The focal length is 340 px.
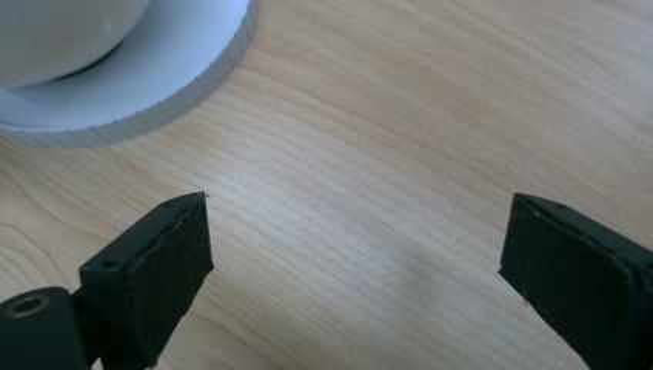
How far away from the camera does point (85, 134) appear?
0.149 meters

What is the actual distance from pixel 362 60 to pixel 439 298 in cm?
12.1

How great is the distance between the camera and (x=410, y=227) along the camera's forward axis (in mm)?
145

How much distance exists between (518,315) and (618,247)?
0.277 feet

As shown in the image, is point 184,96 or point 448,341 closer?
point 448,341

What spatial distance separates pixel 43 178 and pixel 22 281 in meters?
0.046

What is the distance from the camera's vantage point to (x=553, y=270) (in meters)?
0.075

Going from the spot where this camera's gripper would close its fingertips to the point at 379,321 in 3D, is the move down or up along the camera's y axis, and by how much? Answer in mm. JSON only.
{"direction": "down", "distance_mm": 48}

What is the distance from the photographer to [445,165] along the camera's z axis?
0.510 ft

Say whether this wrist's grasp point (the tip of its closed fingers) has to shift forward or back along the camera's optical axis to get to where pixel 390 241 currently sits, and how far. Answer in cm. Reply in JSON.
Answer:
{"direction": "forward", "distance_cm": 3.1}

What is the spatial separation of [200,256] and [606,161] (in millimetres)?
181

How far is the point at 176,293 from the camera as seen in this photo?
74 millimetres

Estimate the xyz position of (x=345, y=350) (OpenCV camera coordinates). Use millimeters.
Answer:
(8, 64, 129)

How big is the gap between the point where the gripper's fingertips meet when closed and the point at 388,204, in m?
0.041

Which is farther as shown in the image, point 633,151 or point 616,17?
point 616,17

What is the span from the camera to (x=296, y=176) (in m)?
0.153

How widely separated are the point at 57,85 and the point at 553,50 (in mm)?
251

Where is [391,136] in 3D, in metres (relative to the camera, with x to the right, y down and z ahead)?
(0.032, -0.023, 0.160)

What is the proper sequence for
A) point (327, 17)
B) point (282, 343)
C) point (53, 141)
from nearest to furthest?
point (282, 343) → point (53, 141) → point (327, 17)

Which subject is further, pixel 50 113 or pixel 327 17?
pixel 327 17

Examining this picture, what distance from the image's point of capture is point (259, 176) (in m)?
0.152

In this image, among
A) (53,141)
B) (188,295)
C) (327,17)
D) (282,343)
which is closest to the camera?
(188,295)

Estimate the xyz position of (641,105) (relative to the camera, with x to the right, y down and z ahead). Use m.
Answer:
(0.159, -0.040, 0.167)

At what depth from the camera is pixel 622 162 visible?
0.513ft

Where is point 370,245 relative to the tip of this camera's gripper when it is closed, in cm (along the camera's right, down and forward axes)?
(1.0, 1.9, 3.0)

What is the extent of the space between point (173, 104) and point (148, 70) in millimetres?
21

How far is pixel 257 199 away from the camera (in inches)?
5.86
